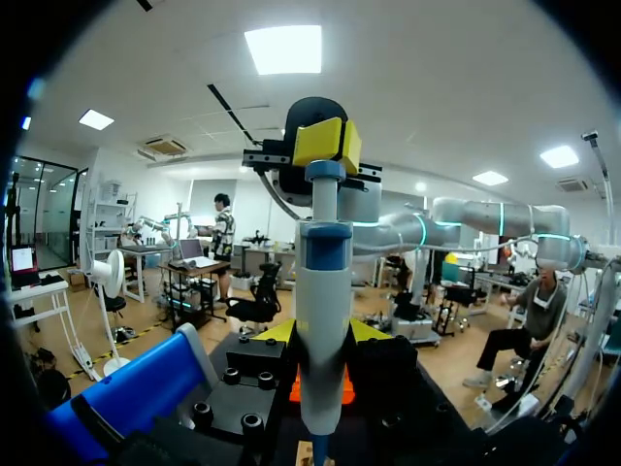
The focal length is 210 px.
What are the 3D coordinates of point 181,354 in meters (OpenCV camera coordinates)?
(-0.163, 0.132, 0.175)

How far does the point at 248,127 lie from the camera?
2548 mm

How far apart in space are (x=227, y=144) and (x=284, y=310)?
299.5 cm

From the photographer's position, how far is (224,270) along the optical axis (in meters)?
2.594

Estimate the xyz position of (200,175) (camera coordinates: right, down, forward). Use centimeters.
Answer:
(-323.4, -182.6, 465.2)

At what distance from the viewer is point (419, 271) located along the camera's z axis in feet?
7.621

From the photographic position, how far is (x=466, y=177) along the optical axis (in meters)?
3.386

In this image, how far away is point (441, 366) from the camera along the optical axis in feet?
4.957

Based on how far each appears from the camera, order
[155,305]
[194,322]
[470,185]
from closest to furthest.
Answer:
[194,322] → [155,305] → [470,185]

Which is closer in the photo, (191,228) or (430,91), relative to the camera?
(430,91)

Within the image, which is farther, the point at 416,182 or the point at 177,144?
the point at 416,182

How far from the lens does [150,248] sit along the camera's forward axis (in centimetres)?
232.9

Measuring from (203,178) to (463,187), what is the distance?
6.763m

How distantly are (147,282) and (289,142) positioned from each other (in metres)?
4.195

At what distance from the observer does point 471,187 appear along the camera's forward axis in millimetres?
3754

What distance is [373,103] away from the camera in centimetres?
183.4

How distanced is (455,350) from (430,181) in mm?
3456

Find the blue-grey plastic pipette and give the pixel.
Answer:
(323,281)
